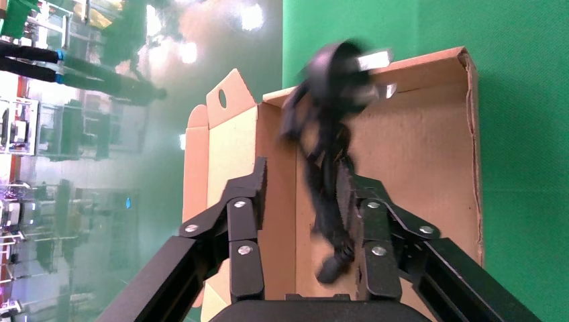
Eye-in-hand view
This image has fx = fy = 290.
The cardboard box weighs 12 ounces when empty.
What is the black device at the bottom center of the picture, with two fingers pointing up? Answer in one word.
Gripper
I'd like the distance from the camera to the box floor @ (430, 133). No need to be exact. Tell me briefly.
The estimated depth of the box floor @ (430, 133) from the camera is 0.23 metres.
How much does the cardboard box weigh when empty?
12 ounces
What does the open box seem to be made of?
It seems to be made of brown cardboard.
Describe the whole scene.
A black two-fingered gripper reaches toward an open cardboard box on a green surface. A blurry dark object is between the gripper's fingers and the box. On the left is a shiny greenish floor, with a person's legs and cluttered shelves or equipment in the background.
